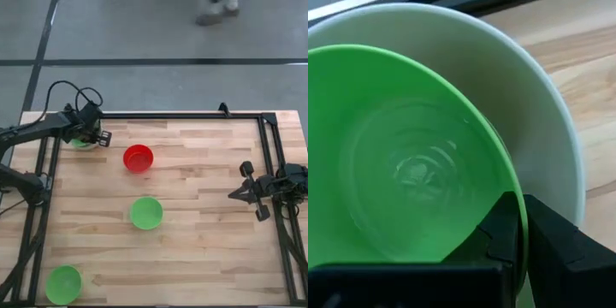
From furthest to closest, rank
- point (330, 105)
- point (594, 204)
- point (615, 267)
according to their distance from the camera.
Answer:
point (594, 204) > point (330, 105) > point (615, 267)

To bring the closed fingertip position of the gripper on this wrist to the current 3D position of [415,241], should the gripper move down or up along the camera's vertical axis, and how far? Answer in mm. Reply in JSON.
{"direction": "down", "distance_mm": 26}

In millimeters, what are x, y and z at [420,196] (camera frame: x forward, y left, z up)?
(149, 21, -22)

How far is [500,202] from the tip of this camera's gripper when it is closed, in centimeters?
1.6

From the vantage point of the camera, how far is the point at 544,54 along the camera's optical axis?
7.48 inches

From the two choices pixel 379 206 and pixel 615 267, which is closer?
pixel 615 267

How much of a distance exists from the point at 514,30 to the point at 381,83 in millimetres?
115

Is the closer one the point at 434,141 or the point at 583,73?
the point at 434,141

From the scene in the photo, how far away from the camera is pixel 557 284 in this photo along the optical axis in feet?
0.201

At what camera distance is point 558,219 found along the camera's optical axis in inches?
3.10

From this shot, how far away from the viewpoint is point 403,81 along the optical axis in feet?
0.397

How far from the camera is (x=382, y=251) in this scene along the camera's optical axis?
153 millimetres

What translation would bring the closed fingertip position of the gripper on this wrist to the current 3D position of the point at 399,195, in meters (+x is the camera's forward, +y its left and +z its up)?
(0.044, 0.055, -0.002)

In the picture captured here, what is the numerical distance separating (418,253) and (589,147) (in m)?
0.127

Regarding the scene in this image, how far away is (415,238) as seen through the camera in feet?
0.490

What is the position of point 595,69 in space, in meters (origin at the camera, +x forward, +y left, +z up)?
(0.184, -0.094, 0.060)

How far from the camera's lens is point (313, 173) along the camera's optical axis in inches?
5.71

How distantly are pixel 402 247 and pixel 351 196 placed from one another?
0.039m

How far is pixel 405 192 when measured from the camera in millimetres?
150

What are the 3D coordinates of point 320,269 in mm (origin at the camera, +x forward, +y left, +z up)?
(38, 18, -15)

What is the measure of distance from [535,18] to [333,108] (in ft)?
0.483

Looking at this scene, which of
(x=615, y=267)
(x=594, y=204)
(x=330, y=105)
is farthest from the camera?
(x=594, y=204)

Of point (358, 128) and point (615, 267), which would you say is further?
point (358, 128)

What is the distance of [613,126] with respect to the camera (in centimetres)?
17.9

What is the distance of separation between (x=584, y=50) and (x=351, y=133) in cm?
16.0

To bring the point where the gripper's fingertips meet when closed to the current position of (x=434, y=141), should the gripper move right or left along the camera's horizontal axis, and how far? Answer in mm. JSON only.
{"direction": "left", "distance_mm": 36}

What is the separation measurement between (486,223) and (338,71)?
85 mm
